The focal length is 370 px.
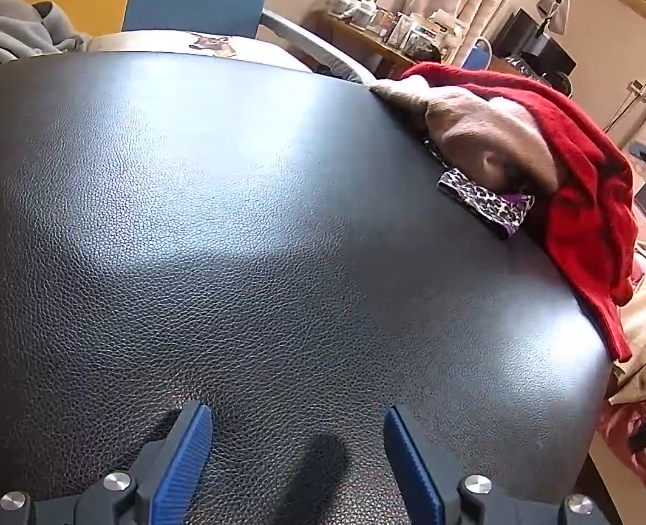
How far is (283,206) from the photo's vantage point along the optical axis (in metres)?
0.226

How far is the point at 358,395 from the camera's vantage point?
15.4 cm

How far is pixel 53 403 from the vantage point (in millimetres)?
96

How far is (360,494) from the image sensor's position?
0.121m

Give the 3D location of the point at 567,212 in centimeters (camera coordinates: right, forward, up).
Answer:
(33.2, 42.5, 7.8)

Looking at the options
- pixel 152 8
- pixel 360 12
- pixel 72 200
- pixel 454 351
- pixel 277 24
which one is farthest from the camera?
pixel 360 12

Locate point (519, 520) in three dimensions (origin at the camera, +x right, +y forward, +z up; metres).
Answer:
(0.048, 0.062, -0.058)

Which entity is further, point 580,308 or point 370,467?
point 580,308

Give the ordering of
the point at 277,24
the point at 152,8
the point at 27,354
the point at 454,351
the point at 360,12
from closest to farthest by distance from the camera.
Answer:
the point at 27,354, the point at 454,351, the point at 152,8, the point at 277,24, the point at 360,12

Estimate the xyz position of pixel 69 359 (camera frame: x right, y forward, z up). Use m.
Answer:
(-0.092, 0.110, -0.033)

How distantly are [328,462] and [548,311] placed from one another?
0.877 feet

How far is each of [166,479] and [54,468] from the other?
5.3cm

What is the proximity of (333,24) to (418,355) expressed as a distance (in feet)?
4.849

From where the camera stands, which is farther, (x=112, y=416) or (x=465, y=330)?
(x=465, y=330)

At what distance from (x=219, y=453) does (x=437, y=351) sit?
0.129 m

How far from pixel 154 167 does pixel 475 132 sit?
370mm

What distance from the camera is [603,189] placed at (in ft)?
1.338

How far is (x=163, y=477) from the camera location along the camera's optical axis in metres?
0.069

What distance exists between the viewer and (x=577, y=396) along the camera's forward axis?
0.230 m

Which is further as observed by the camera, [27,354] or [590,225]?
[590,225]

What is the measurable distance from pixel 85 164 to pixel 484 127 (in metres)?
0.424

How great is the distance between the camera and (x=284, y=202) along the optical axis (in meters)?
0.230

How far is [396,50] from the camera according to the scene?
3.938ft
